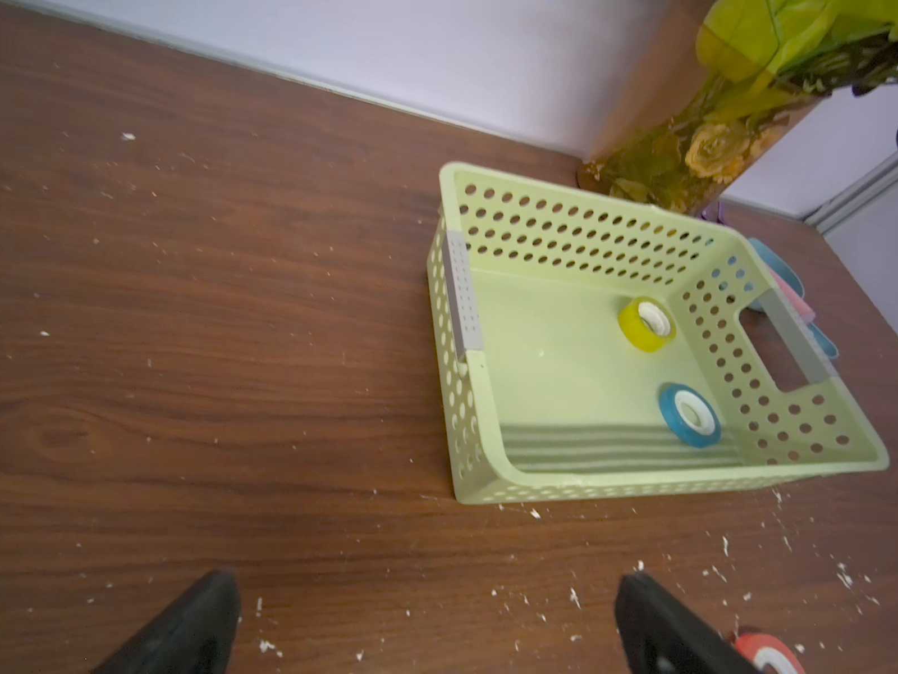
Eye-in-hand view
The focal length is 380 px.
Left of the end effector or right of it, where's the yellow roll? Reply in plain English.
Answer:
Right.
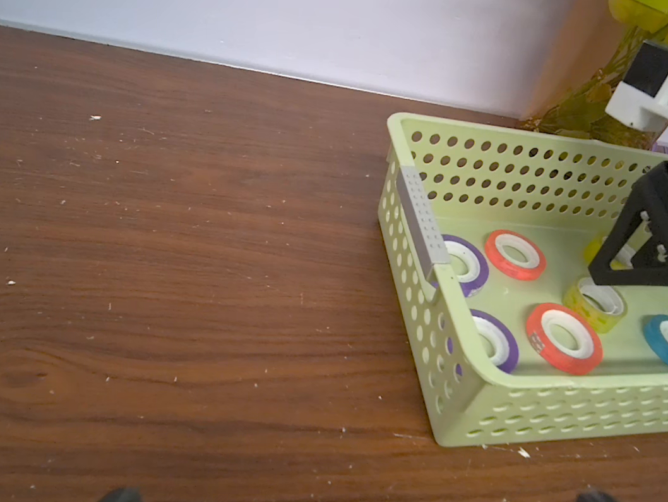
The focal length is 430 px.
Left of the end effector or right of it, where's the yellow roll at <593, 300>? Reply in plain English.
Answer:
Right.
